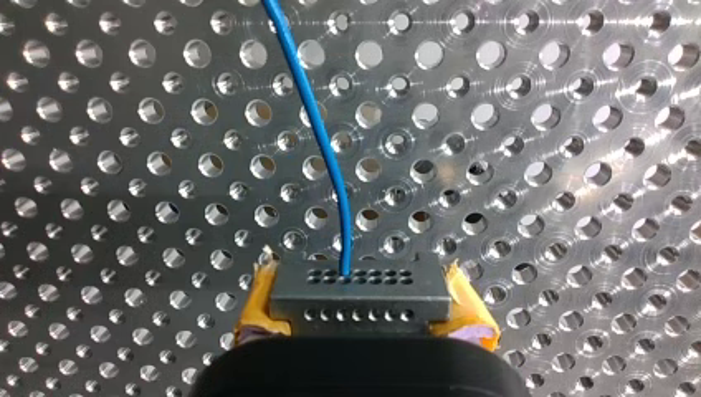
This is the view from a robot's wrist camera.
1. The spot at 228,323 — depth? Report lengths in mm.
about 216 mm
2. I'm trying to figure out if the spot at 528,368 or the grey connector at 361,291 is closer to the camera. Which?
the grey connector at 361,291
3. Quick one: depth of the spot at 579,100? Report lengths in mm.
about 167 mm
4. Distance from the grey connector at 361,291 to the spot at 123,262? Report lengths in mm.
about 135 mm
5. Which is closest to the camera between the spot at 348,121 and the spot at 123,262?
the spot at 348,121
6. Determine the distance from the spot at 348,121 to the spot at 397,179. Report lengths in mm.
about 28 mm
7. Distance of the spot at 420,156 from the lens? Report lengths in mm.
about 180 mm
